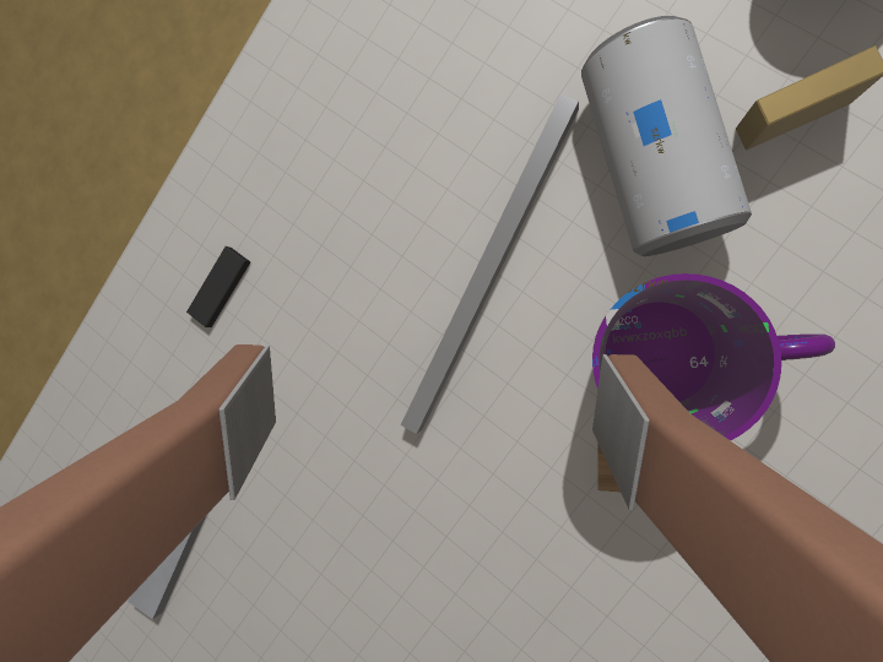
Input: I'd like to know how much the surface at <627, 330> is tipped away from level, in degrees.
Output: About 0 deg
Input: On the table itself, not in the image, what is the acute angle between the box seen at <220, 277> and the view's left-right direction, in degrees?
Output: About 55 deg
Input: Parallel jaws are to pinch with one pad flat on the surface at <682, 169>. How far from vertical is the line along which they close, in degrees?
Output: About 1 deg
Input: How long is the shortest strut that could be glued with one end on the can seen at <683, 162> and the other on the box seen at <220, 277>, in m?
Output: About 0.267 metres
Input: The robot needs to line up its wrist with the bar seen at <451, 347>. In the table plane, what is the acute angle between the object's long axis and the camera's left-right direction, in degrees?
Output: About 64 deg
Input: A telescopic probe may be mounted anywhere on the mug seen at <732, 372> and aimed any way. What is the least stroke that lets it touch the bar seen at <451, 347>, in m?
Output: About 0.079 metres
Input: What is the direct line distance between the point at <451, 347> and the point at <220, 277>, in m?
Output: About 0.190 metres
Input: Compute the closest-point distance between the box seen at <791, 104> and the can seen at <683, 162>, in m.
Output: About 0.016 metres
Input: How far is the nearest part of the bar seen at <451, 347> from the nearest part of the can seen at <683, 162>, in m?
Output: About 0.008 metres
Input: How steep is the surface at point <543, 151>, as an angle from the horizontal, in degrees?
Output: About 1 deg
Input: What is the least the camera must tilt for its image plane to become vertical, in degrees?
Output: About 76 deg
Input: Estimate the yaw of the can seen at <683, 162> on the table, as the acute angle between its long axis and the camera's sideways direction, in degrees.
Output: About 74 deg
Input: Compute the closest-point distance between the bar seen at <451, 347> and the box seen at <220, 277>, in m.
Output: About 0.165 metres
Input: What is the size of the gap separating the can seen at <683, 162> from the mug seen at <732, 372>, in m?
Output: About 0.021 metres
